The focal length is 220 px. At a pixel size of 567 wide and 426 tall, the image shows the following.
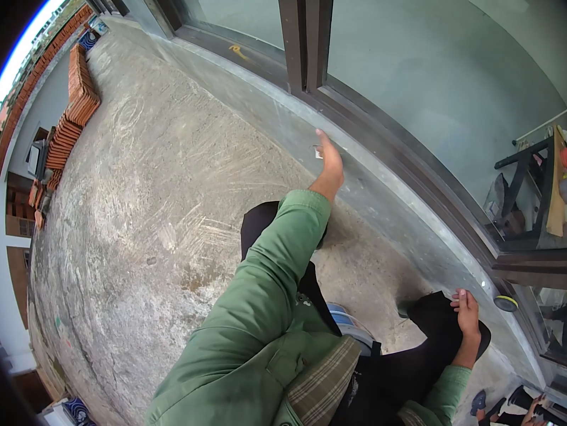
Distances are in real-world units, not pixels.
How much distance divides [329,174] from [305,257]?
0.188 metres

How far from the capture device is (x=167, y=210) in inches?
40.14

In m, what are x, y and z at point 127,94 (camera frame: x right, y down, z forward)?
(-1.241, -0.907, 1.190)

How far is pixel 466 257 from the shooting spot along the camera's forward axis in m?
0.427

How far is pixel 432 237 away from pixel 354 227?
0.447 meters

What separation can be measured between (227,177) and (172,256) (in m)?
0.478

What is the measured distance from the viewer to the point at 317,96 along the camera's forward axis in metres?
0.473

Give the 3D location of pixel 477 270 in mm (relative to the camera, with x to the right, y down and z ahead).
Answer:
(534, 160, 413)

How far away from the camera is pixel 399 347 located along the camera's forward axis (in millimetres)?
815

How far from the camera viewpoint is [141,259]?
3.257ft

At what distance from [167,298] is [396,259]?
1.136 m

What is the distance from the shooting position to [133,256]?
0.998 meters

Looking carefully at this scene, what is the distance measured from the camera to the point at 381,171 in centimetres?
47.8

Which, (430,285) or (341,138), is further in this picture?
(430,285)

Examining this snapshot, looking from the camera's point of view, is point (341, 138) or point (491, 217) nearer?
point (341, 138)

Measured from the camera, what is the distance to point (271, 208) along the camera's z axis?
0.459 m

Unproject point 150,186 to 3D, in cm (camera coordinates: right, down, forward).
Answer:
(-75.3, -15.0, 105.5)

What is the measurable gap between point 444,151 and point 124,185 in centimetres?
175.1

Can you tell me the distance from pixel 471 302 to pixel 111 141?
204.9cm

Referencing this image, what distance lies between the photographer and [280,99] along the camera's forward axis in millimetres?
545

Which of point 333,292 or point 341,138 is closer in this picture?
point 341,138

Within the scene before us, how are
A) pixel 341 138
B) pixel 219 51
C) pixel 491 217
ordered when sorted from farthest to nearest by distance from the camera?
1. pixel 491 217
2. pixel 219 51
3. pixel 341 138

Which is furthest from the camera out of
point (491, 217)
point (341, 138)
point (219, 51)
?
point (491, 217)
